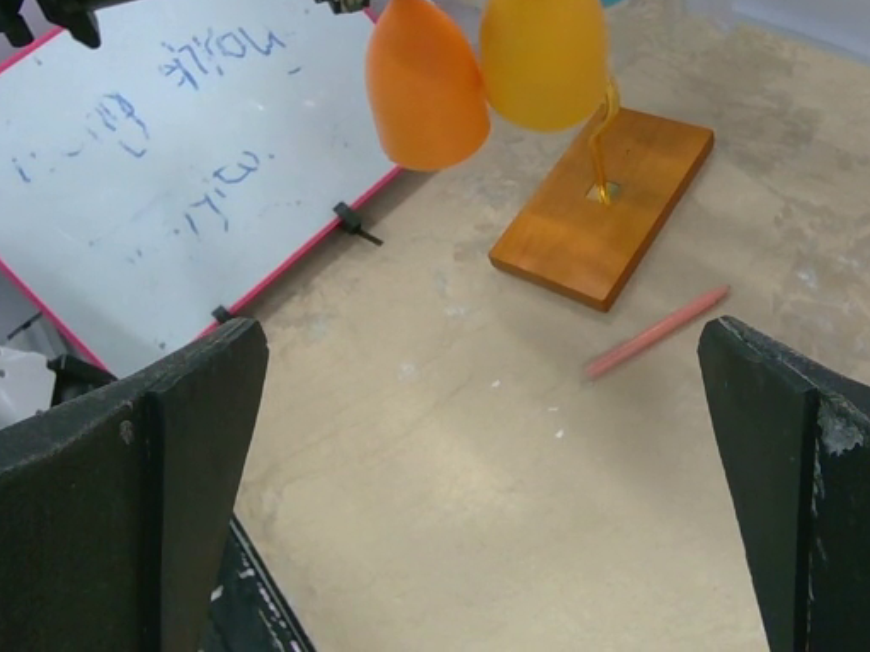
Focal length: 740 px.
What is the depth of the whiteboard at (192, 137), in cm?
68.1
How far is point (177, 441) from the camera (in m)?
0.108
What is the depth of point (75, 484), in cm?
8.2
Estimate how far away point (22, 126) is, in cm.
64.8
